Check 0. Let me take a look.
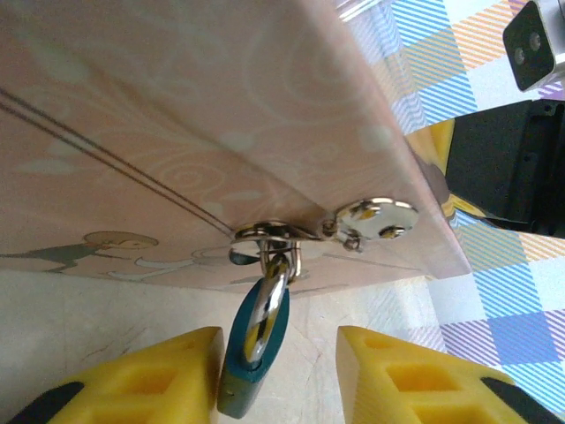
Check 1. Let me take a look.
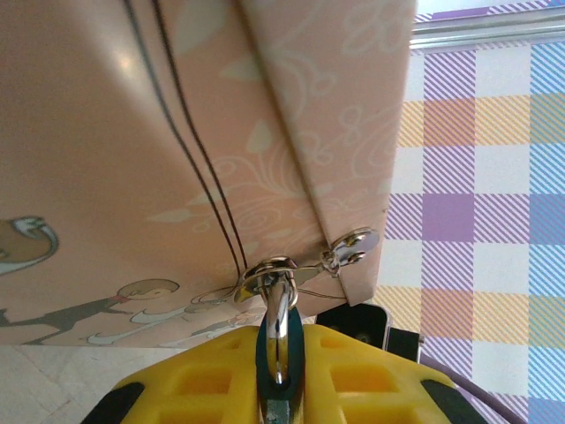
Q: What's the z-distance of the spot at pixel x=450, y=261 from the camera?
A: ~0.63 m
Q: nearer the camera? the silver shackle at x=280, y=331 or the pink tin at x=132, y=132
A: the pink tin
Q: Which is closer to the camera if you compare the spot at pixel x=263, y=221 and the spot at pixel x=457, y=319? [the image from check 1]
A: the spot at pixel x=263, y=221
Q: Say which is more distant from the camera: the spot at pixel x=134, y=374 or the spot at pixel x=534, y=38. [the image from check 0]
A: the spot at pixel x=534, y=38
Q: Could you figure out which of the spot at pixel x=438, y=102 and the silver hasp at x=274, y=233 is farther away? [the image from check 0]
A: the spot at pixel x=438, y=102
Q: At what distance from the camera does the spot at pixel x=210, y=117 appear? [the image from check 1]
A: ~0.05 m
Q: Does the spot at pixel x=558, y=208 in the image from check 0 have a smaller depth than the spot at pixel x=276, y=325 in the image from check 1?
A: nope
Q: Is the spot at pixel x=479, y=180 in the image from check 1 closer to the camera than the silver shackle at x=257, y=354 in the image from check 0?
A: nope
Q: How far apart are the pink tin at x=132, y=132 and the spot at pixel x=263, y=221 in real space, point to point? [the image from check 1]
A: ~0.04 m
